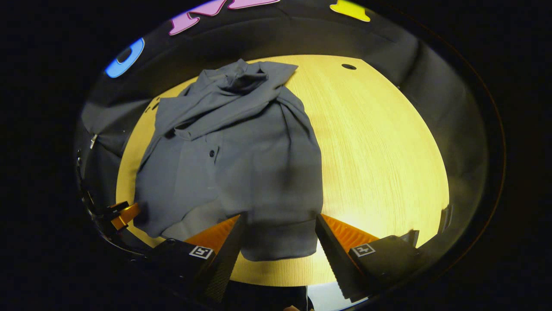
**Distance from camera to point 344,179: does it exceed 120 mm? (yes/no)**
Yes

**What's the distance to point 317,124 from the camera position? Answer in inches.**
I'd say 9.5 in.

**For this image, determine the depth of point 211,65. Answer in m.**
It's roughly 0.406 m from the lens.

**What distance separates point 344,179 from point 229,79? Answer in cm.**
Around 30.9 cm, point to point.

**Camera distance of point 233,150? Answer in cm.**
Around 22.8 cm.

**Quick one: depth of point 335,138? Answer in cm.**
Approximately 22.4 cm.

